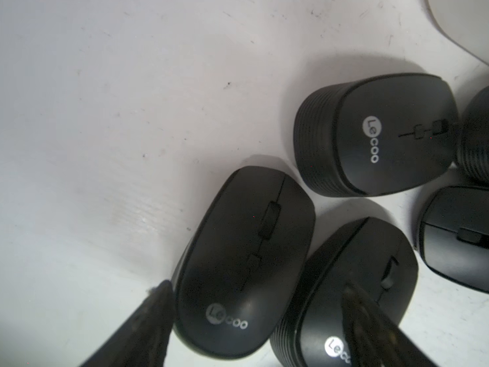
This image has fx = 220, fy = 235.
[INFO] the matte black oval mouse at (366, 253) distance (gripper tips): 2.5 inches.
